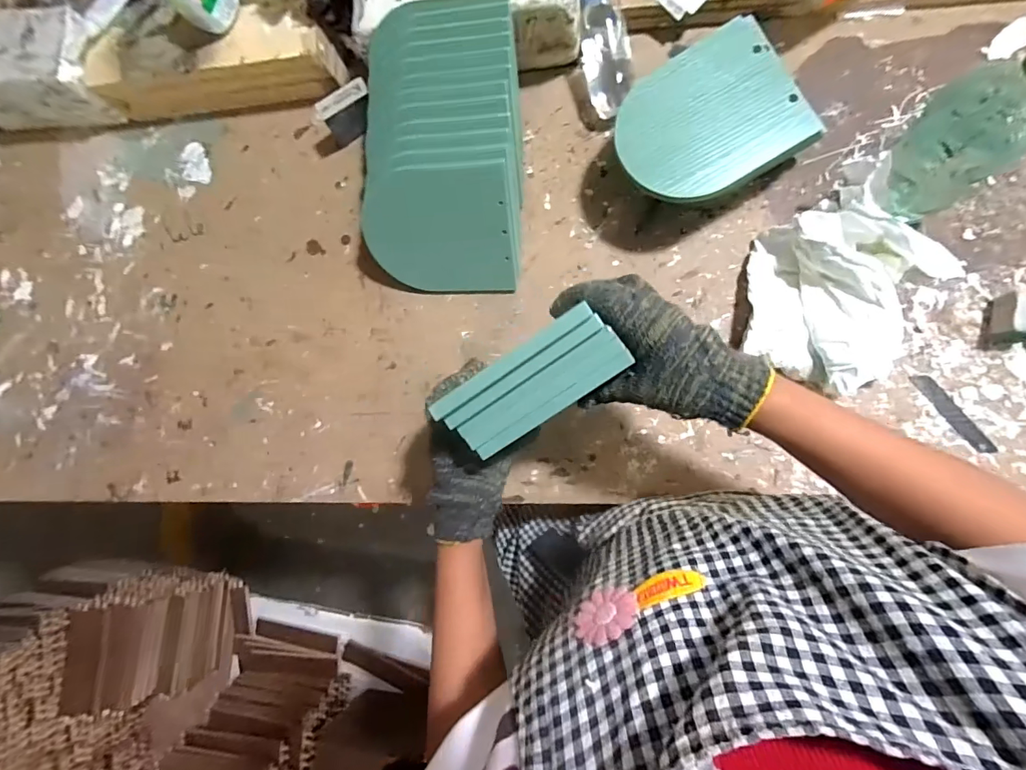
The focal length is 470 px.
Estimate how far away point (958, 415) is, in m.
0.483
